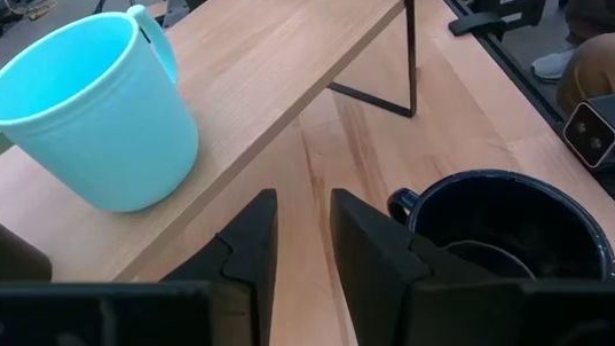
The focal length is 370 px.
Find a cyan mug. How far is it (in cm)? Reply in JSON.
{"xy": [83, 101], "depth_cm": 15.8}
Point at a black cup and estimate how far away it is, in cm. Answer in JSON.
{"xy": [493, 207], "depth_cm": 25.8}
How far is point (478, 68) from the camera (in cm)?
42.5
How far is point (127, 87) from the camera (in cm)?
17.1
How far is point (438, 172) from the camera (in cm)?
35.1
